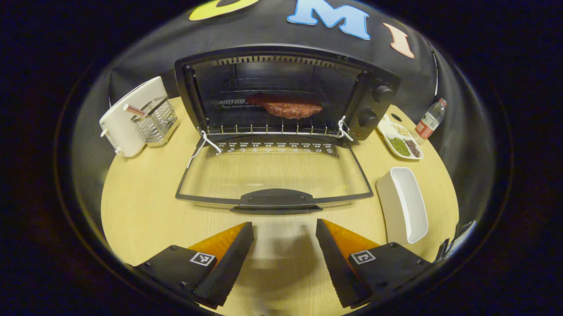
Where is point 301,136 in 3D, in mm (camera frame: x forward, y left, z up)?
(240, -34, 48)

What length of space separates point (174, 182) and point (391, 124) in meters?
0.573

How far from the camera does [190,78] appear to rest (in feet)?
0.438

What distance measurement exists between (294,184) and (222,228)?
12.7 cm

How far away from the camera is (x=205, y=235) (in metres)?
0.145

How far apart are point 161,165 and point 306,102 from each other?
1.023 feet

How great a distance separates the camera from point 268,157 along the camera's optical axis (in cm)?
23.7

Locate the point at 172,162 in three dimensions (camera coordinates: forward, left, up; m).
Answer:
(0.216, 0.215, -0.004)

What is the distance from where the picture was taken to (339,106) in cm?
22.2

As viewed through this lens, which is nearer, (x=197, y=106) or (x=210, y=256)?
(x=210, y=256)

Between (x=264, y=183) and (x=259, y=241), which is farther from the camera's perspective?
(x=264, y=183)

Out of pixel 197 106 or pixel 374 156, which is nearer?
pixel 197 106

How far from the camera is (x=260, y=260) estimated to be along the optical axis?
5.24 inches

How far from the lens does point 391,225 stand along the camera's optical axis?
0.145 metres

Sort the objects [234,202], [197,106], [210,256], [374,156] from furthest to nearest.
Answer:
[374,156] > [197,106] > [234,202] > [210,256]

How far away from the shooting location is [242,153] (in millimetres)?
238

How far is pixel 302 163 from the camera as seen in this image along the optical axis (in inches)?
9.17

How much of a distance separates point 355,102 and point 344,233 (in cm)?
20.9

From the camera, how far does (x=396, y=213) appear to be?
0.143 meters

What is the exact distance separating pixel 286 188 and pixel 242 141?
0.122 metres

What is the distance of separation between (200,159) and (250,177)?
0.343ft

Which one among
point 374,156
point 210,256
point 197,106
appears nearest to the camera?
point 210,256

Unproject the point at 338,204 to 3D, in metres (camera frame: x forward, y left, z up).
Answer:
(0.192, -0.086, -0.075)
